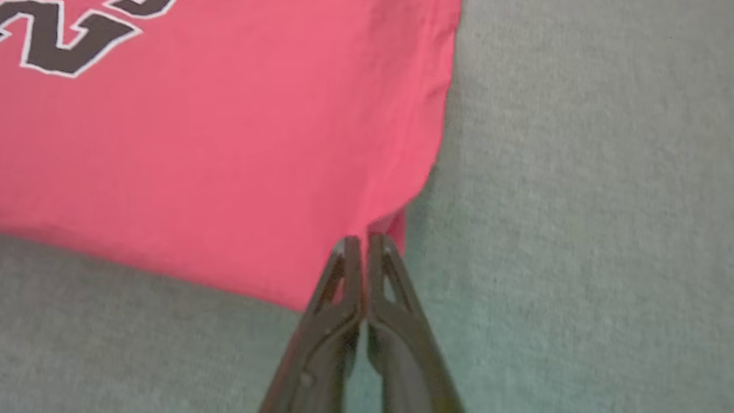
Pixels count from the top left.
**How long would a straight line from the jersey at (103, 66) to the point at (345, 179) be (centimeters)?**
11.8

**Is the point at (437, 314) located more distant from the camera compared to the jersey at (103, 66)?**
no

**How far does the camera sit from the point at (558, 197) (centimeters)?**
18.1

